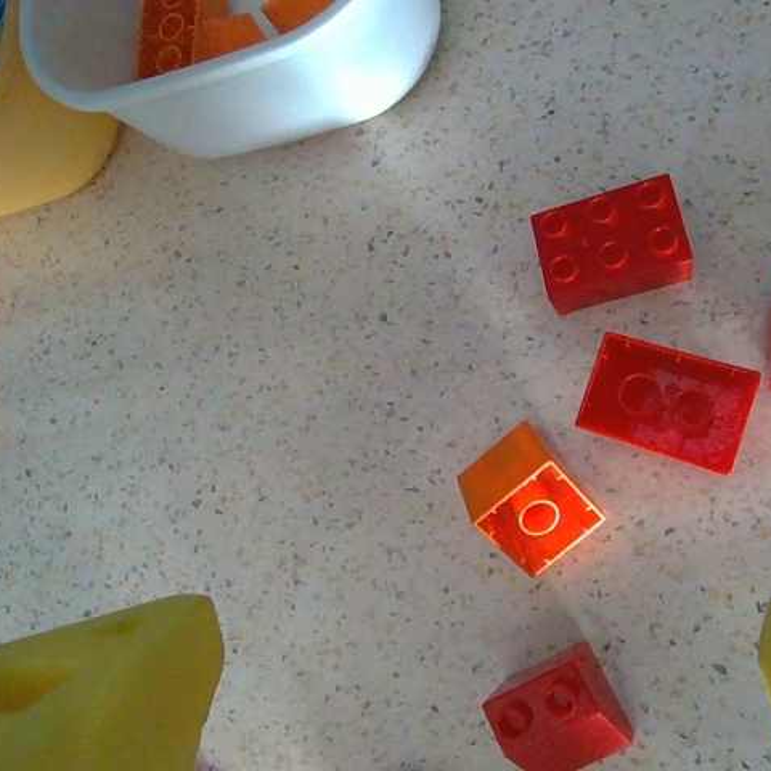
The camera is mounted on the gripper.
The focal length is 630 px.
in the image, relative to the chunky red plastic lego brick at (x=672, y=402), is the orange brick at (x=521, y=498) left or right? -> left
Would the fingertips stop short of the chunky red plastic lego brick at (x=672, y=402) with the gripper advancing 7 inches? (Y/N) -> N.
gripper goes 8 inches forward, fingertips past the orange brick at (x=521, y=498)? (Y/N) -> Y.
